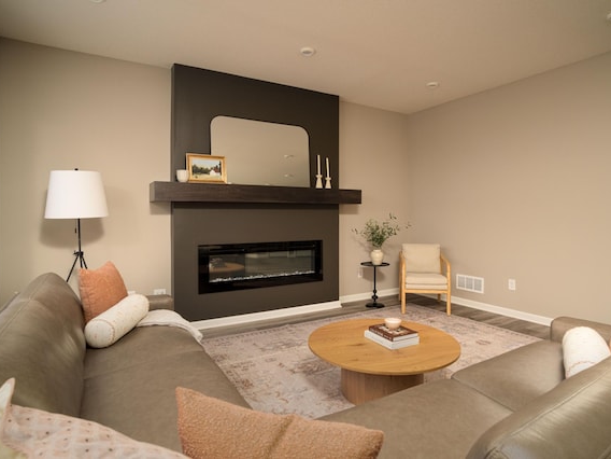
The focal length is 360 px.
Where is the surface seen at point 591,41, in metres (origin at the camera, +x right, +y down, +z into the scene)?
(2.59, -1.70, 3.19)

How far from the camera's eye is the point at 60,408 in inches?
42.1

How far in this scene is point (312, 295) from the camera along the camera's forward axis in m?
4.55

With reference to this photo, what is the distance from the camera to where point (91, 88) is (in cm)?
356

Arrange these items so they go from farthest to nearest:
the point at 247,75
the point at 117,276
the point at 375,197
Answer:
the point at 375,197, the point at 247,75, the point at 117,276

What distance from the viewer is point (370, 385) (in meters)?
2.09

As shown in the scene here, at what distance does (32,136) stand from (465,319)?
477 cm

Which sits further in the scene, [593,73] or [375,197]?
[375,197]

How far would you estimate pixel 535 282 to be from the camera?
4.00m

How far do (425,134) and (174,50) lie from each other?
360cm

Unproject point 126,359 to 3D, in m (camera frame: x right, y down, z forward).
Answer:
(-0.91, 0.66, 1.84)

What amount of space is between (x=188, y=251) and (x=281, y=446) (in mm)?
3489

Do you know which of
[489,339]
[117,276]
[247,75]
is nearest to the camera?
[117,276]

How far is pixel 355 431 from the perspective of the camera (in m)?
0.55

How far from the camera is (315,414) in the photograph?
2112 millimetres

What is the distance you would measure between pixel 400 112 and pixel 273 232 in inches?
114

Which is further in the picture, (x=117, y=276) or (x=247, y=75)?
(x=247, y=75)

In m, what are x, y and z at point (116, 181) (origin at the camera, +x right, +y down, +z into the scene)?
(-1.91, -0.49, 3.67)

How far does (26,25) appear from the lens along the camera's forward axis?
9.86 feet

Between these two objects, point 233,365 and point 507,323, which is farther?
point 507,323

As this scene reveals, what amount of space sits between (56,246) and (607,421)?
4.06 m

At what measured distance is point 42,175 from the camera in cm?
338

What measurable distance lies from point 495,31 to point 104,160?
3.81 meters
